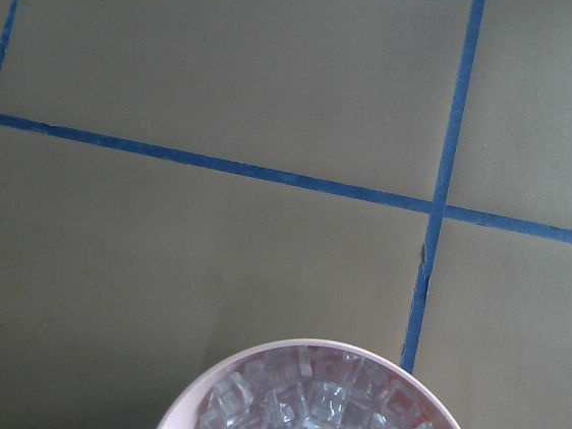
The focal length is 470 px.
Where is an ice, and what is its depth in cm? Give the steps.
Location: (231, 395)
Edge pixels: (217, 410), (248, 383)
Apparent size = √((248 - 217)² + (410 - 383)²) = 41 px
Actual size ≈ 2.7 cm
Distance from the camera = focal length · actual size / apparent size = 470 · 2.7 / 41 = 31.0 cm
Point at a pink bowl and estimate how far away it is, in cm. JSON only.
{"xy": [181, 414], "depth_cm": 28.9}
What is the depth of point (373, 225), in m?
0.374
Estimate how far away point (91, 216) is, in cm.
39.6
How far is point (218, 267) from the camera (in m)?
0.381
